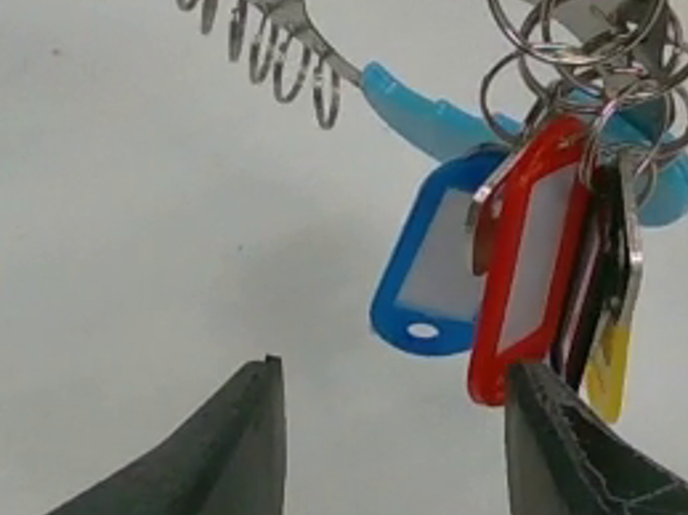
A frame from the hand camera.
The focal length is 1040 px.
The camera depth at the blue tag seen at x=434, y=290 is 179 millimetres.
In this image, the depth of the red-tagged key seen at x=527, y=258 is roughly 148 millimetres.
The actual distance between the red-tagged key seen at x=527, y=258 and the blue tag seen at x=434, y=290 is close to 34 millimetres.
The estimated depth of point x=86, y=80 from the camera is 389 millimetres.
The camera depth at point x=561, y=272 is 152 millimetres.
